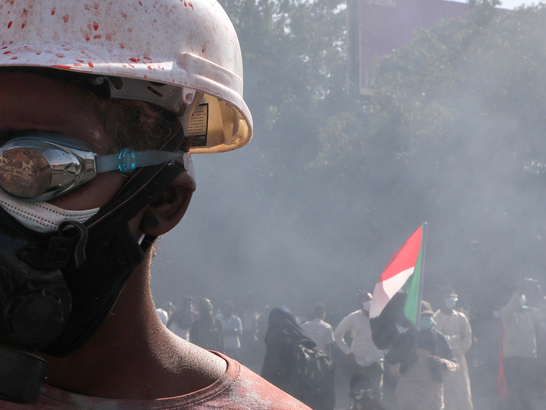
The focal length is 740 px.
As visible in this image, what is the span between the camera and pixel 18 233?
1160 millimetres

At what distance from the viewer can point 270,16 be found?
37666 millimetres

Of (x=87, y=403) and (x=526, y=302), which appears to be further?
(x=526, y=302)

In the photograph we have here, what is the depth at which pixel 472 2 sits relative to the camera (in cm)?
2276

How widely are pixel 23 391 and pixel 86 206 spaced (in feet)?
1.01

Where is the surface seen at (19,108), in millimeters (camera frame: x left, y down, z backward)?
(415, -158, -1194)

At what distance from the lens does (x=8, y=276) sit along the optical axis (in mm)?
1139

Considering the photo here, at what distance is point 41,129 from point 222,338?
557 inches

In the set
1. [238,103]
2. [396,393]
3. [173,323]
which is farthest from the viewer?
[173,323]

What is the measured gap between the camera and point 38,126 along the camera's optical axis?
119 centimetres

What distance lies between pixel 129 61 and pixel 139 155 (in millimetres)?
160

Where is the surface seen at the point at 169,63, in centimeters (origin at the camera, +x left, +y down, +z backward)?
(18, -25, -129)

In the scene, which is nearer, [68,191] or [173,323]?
[68,191]

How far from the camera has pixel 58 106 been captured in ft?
3.95

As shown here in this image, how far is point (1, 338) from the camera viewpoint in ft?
3.78

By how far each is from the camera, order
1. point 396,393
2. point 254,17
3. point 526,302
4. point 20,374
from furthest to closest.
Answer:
point 254,17 → point 526,302 → point 396,393 → point 20,374

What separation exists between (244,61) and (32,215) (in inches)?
1471

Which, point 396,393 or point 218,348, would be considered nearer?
point 396,393

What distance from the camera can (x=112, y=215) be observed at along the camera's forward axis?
1227mm

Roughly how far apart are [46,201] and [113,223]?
115 mm

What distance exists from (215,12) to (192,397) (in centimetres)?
72

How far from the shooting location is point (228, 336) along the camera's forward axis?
48.9 feet

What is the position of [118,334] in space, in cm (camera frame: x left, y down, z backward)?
(28, 24, -134)
